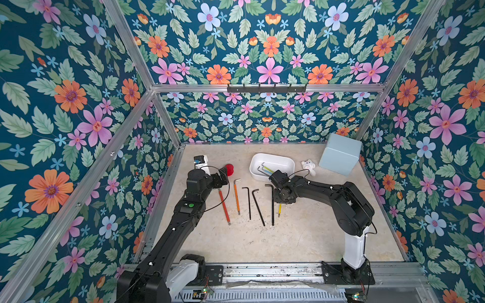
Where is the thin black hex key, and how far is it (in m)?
(242, 187), 1.016 m
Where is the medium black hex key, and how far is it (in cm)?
(257, 205), 95.1 cm
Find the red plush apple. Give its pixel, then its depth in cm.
(229, 167), 109.2 cm
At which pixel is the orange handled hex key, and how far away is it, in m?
(237, 179), 1.046 m
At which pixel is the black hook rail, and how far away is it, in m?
(259, 90), 0.945 m
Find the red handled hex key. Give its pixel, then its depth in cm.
(229, 223), 89.3 cm
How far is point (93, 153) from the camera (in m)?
0.647
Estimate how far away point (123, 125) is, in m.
0.759
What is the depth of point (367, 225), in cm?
54.7
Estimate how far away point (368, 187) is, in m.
1.026
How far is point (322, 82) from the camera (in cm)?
95.0
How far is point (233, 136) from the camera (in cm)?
121.8
